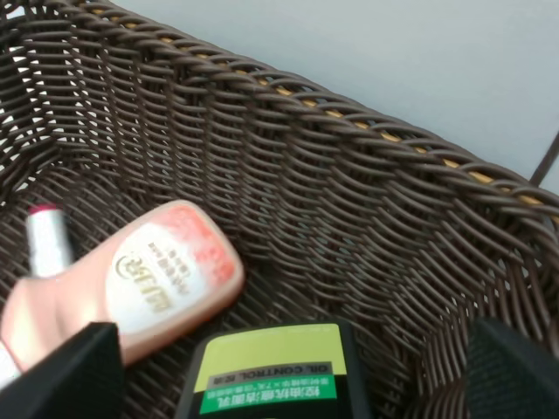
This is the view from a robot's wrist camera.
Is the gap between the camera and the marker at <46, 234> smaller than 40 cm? Yep
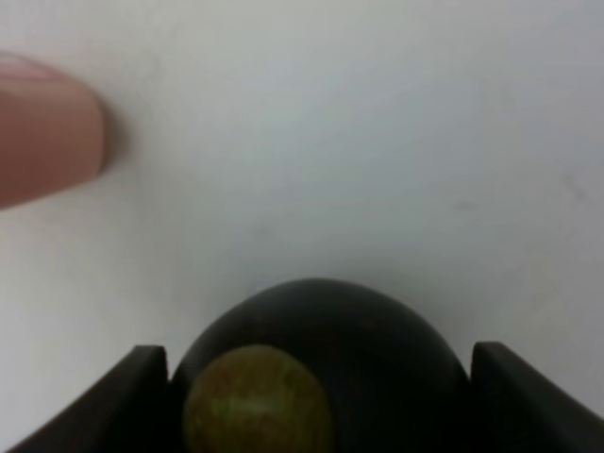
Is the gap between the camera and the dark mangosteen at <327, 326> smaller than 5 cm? Nope
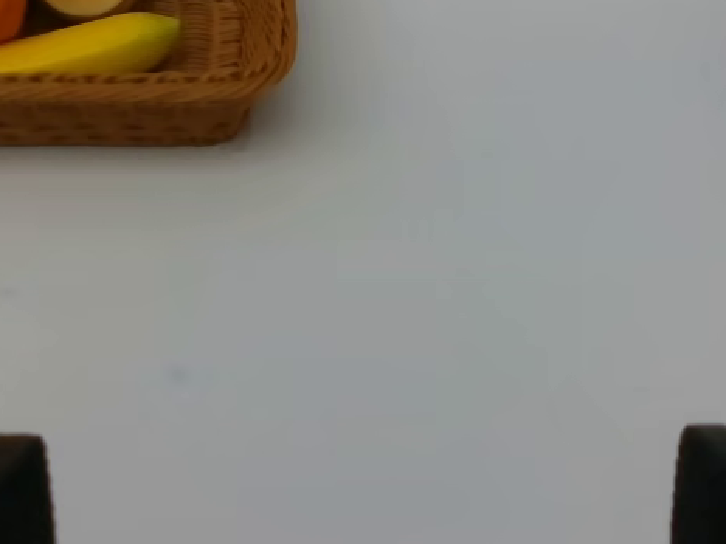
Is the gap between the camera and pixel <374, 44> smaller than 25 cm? Nope
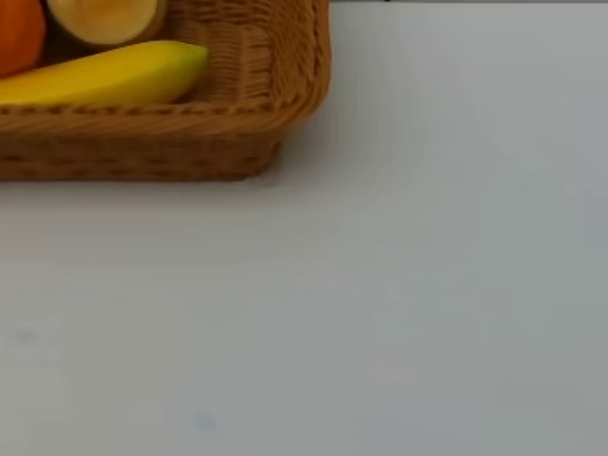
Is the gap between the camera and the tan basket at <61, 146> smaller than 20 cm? Nope
